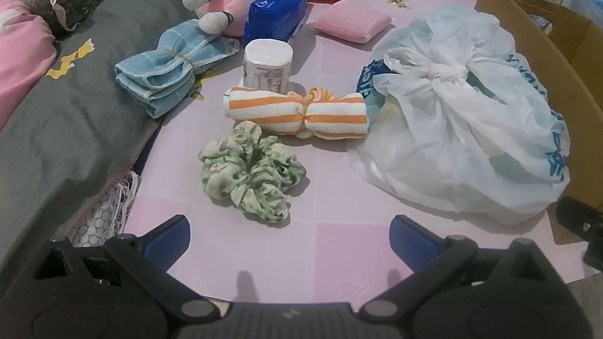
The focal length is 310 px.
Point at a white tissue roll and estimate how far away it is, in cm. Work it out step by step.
Position in the image: (268, 65)
Opposite edges: (243, 61), (290, 68)
Apparent size = √((290 - 243)² + (68 - 61)²) = 48 px
Actual size ≈ 4.3 cm
Depth = focal length × actual size / apparent size = 310 × 4.3 / 48 = 27.8 cm
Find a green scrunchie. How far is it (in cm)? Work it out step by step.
Position in the image: (252, 176)
Opposite edges: (203, 149), (292, 187)
Apparent size = √((292 - 203)² + (187 - 149)²) = 97 px
Actual size ≈ 7.5 cm
Depth = focal length × actual size / apparent size = 310 × 7.5 / 97 = 24.0 cm
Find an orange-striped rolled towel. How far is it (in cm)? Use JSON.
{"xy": [296, 112], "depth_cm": 26.2}
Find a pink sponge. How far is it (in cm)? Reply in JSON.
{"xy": [352, 21], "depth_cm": 40.6}
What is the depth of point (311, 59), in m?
0.372
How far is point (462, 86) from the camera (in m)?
0.219
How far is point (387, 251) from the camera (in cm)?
21.8
